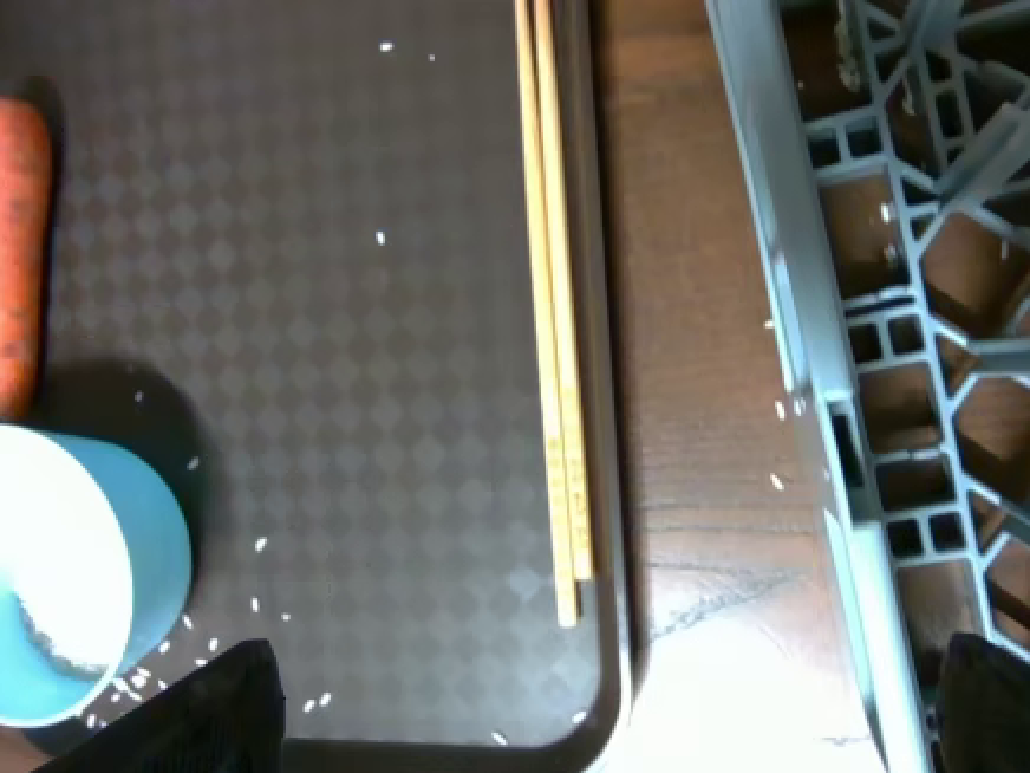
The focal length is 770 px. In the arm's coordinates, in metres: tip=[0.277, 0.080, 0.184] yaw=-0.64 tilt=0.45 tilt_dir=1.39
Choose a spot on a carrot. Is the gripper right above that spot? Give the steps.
Carrot: pixel (5, 143)
Going straight down, the gripper lands at: (729, 499)
Gap right in the picture: about -0.293 m
Gap up in the picture: about 0.141 m
Picture right, in the arm's axes = (cos(yaw), sin(yaw)) = (cos(-0.64), sin(-0.64)) = (0.802, -0.597)
Picture up, in the arm's axes = (-sin(yaw), cos(yaw)) = (0.597, 0.802)
Move = gap right * picture right + gap up * picture up = -0.293 * (0.802, -0.597) + 0.141 * (0.597, 0.802) = (-0.151, 0.288) m
Goal = tip + move = (0.277, 0.080) + (-0.151, 0.288) = (0.126, 0.368) m
Length of the move = sqrt((-0.151)^2 + 0.288^2) = 0.325 m
Lined up (within 0.02 m)? 0.325 >= 0.02, so no
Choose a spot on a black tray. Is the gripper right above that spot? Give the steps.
Black tray: pixel (284, 351)
Going straight down, the gripper lands at: (729, 499)
Gap right in the picture: about -0.183 m
Gap up in the picture: about 0.056 m
Picture right, in the arm's axes = (cos(yaw), sin(yaw)) = (cos(-0.64), sin(-0.64)) = (0.802, -0.597)
Picture up, in the arm's axes = (-sin(yaw), cos(yaw)) = (0.597, 0.802)
Move = gap right * picture right + gap up * picture up = -0.183 * (0.802, -0.597) + 0.056 * (0.597, 0.802) = (-0.113, 0.154) m
Goal = tip + move = (0.277, 0.080) + (-0.113, 0.154) = (0.164, 0.234) m
Length of the move = sqrt((-0.113)^2 + 0.154^2) = 0.191 m
Lined up (within 0.02 m)? 0.191 >= 0.02, so no
